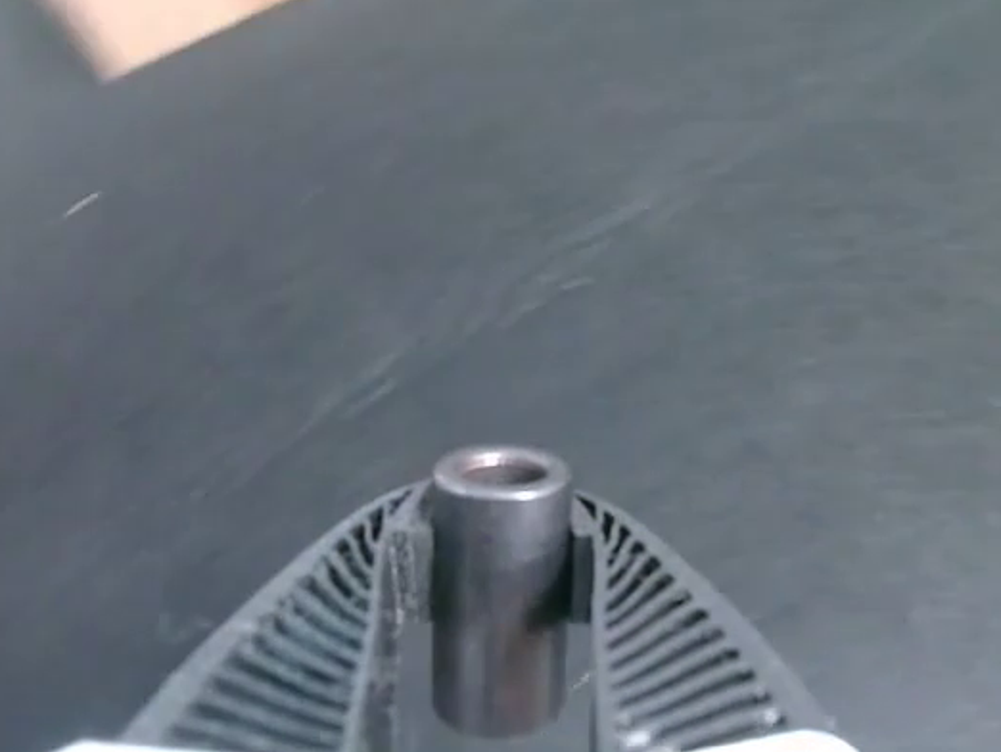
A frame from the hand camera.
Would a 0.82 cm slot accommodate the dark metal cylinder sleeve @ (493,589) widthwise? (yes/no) no
